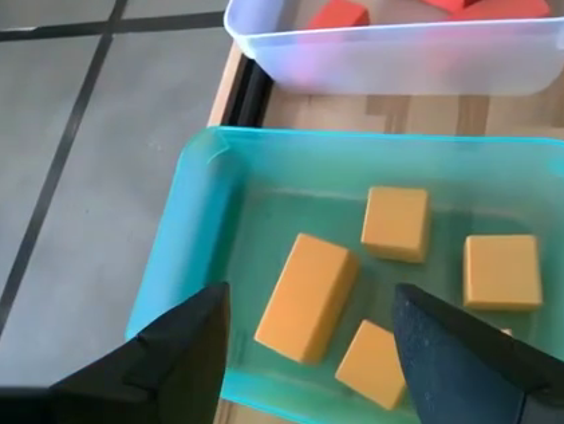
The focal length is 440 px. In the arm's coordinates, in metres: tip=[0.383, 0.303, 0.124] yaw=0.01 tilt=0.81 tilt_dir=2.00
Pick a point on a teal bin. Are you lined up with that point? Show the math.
Teal bin: at (383, 279)
Spot straight below the gripper: (400, 351)
Error right in the image: about -0.005 m
Error up in the image: about 0.038 m
Image right, in the arm's axes = (cos(yaw), sin(yaw)) = (cos(0.01), sin(0.01)) = (1.000, 0.010)
Image up, in the arm's axes = (-sin(yaw), cos(yaw)) = (-0.010, 1.000)
Move = error right * image right + error up * image up = -0.005 * (1.000, 0.010) + 0.038 * (-0.010, 1.000) = (-0.005, 0.038) m
Target = tip + move = (0.383, 0.303) + (-0.005, 0.038) = (0.378, 0.341) m
Distance to move = sqrt((-0.005)^2 + 0.038^2) = 0.038 m
Lined up (within 0.02 m)? 0.038 >= 0.02, so no
